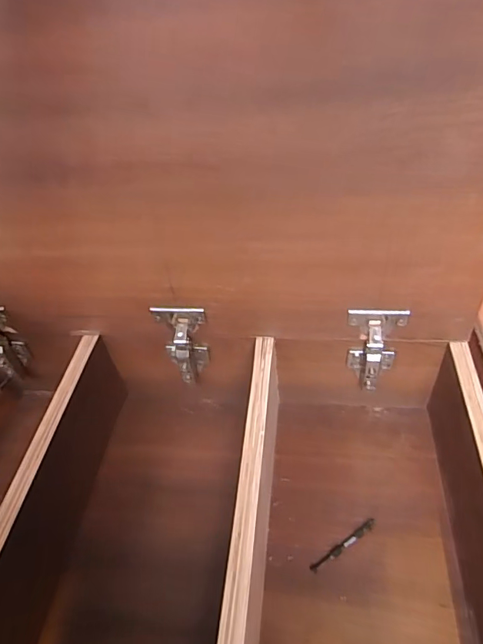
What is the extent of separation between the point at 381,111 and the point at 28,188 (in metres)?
0.30

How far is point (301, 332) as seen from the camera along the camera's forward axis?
51.3 centimetres

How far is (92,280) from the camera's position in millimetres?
484

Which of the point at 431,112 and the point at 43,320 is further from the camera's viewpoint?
the point at 43,320

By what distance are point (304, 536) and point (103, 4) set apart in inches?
19.87

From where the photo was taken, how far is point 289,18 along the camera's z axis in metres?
0.30

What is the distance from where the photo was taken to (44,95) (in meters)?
0.35

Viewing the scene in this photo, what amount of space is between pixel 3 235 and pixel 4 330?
0.16 m

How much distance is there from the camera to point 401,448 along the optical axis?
0.55m

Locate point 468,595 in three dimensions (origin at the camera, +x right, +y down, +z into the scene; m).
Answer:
(0.207, 0.251, 0.419)

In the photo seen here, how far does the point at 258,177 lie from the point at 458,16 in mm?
171

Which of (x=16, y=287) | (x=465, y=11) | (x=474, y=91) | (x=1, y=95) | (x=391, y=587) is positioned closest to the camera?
(x=465, y=11)

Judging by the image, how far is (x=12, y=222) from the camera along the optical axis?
0.44 meters

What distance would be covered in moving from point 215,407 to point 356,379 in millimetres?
191

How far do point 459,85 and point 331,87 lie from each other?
88 millimetres

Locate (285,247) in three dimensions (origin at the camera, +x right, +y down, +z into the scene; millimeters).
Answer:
(42, -70, 432)

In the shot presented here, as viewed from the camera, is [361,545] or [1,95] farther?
[361,545]

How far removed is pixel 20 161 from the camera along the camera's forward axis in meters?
0.39

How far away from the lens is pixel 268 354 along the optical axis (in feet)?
1.65

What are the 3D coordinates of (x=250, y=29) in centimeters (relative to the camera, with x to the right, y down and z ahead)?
(0.6, -19.8, 31.0)

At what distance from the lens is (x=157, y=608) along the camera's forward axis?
0.46 m

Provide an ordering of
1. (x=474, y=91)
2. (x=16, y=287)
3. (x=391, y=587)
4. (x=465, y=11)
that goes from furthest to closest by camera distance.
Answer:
(x=16, y=287) > (x=391, y=587) > (x=474, y=91) > (x=465, y=11)

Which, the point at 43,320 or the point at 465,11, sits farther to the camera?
the point at 43,320
